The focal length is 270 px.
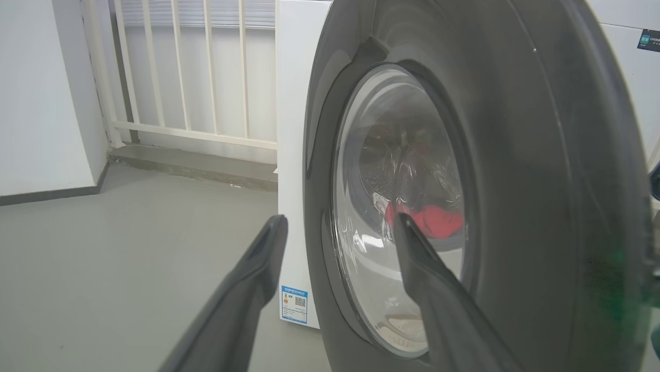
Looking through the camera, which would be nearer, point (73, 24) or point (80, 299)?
point (80, 299)

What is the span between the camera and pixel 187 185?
50.81 inches

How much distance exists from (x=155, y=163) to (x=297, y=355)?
1.115m

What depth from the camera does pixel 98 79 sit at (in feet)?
3.662

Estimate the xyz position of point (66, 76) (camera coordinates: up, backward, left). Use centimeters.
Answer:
(40.8, -98.0, 98.4)

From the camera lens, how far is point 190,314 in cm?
66.1

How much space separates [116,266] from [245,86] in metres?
0.742

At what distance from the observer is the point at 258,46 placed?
979mm

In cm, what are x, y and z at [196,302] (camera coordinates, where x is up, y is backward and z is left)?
(-29.5, -69.4, 33.4)

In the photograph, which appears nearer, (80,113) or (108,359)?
(108,359)

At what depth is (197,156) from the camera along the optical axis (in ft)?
4.337

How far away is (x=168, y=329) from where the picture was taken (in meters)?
0.630

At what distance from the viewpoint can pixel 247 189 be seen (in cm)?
127.0

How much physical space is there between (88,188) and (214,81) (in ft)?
2.436

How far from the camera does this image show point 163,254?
863 mm

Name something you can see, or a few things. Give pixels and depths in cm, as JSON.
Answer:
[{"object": "white railing", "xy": [179, 67], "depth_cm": 107.3}, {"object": "blue label", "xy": [294, 304], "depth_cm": 61.7}]

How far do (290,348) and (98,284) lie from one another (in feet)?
1.874

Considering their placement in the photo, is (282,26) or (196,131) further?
(196,131)
